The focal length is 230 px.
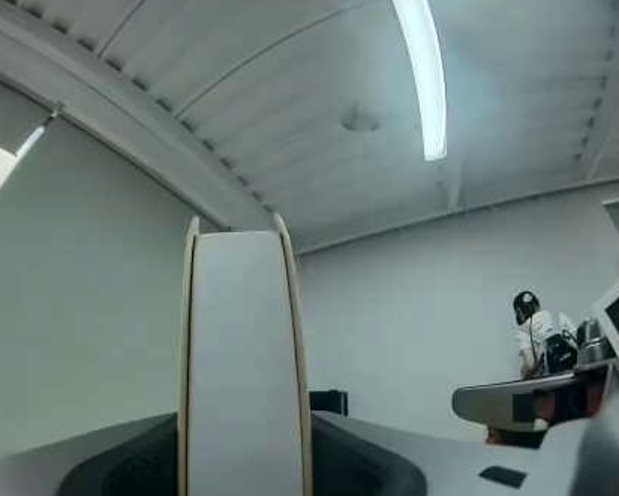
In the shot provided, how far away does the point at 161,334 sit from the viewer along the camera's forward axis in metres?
1.088

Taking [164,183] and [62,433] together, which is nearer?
[62,433]

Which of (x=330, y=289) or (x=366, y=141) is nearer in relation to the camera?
(x=366, y=141)

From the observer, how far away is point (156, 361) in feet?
3.234

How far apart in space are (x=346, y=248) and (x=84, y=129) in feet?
8.796

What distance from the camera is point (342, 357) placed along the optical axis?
7.142 ft

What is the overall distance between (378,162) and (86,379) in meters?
2.598

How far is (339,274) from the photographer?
265.1cm

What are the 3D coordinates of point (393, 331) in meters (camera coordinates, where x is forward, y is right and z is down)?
(2.160, 0.853, 0.782)

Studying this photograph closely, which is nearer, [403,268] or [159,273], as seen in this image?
[159,273]

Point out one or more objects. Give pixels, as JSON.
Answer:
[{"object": "book", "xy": [243, 349]}]

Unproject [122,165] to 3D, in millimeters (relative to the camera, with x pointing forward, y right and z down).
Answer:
(1184, -1186, -632)

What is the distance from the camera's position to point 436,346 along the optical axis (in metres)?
1.964

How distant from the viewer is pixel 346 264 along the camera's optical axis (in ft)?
8.792

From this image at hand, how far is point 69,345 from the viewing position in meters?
0.575

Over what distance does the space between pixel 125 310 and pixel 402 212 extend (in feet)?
8.860

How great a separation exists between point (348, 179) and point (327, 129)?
0.567 metres

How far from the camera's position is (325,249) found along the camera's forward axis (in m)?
2.878
